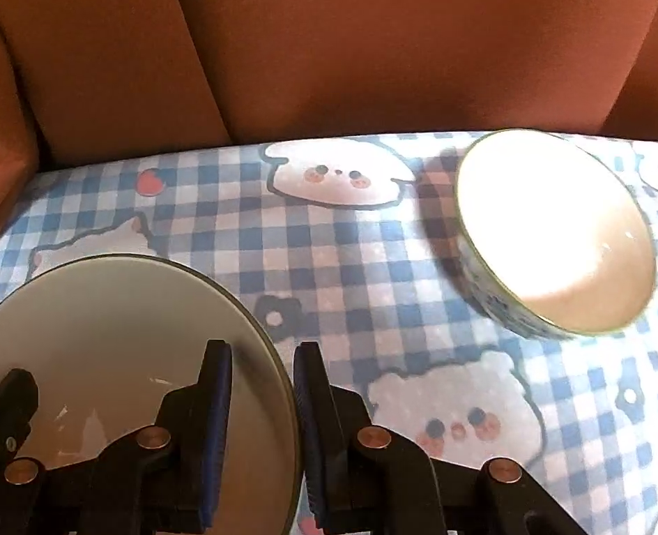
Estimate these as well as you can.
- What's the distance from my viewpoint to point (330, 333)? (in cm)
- About 23.2 centimeters.
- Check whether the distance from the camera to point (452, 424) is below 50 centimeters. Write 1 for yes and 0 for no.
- 1
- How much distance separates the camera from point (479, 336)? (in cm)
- About 23.6 centimeters.
